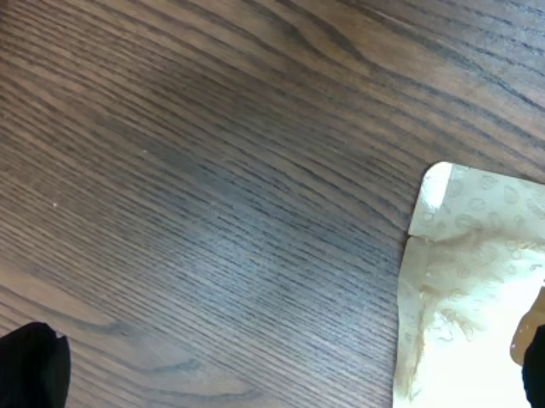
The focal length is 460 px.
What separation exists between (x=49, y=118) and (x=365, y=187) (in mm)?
125

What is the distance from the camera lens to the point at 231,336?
201mm

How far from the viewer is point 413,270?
0.529 feet

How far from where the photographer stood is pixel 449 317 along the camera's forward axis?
0.508ft

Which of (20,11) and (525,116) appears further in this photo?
(20,11)

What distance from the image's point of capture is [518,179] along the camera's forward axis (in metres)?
0.15

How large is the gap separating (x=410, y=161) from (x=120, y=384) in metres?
0.17

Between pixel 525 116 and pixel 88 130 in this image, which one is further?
pixel 88 130

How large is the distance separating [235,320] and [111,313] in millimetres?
59

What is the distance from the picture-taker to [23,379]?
0.08m

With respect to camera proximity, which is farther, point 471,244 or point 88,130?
point 88,130

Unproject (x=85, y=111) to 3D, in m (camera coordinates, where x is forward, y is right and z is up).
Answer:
(0.176, -0.072, 0.036)

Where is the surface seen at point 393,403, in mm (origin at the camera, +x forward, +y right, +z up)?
(195, 51, -84)

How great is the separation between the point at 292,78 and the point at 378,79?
1.13 inches

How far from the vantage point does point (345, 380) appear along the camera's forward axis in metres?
0.20

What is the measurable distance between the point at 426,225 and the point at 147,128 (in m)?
0.11

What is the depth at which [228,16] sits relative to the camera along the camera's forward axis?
151 millimetres

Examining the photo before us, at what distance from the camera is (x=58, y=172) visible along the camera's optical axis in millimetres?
189

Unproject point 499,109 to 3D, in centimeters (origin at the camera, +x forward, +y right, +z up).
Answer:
(14.4, 7.3, 3.1)

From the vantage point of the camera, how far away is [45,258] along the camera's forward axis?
0.21 metres

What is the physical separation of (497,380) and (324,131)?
0.349 feet
